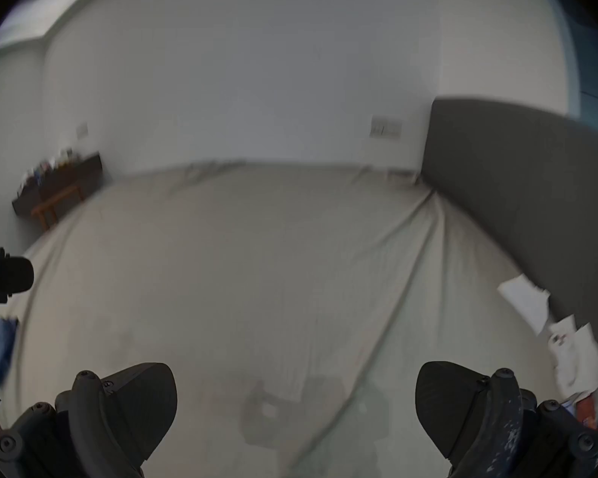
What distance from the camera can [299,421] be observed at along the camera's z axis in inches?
6.94

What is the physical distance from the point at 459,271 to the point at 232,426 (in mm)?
512

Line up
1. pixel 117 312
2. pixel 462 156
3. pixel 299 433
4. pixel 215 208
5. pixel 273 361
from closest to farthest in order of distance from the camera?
pixel 299 433, pixel 273 361, pixel 117 312, pixel 215 208, pixel 462 156

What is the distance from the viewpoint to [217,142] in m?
1.109

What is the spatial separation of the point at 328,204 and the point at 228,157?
813mm

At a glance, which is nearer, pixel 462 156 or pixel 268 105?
pixel 462 156

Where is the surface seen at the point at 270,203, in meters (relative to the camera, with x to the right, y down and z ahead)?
(-0.085, -0.108, 0.632)

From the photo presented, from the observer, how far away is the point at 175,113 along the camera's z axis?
99.6cm

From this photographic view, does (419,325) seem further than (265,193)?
No

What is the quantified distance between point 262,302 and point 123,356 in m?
0.243

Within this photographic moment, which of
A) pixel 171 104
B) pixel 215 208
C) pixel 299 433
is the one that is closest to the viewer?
pixel 299 433

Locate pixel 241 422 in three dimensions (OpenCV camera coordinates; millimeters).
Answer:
(-64, 200, 171)

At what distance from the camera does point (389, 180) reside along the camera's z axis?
0.891 metres

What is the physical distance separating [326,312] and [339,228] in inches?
10.22

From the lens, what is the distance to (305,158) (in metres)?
1.134

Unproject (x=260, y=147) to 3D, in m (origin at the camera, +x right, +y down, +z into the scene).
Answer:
(-0.211, -0.517, 1.128)

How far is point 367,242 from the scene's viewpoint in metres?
0.470

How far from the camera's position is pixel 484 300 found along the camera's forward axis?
1.048 feet

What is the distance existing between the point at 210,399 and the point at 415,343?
11.31 inches

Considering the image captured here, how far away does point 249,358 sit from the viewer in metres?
0.243

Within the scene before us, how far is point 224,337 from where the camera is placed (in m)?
0.266

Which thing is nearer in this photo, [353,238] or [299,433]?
[299,433]

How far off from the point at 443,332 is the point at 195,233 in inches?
21.92
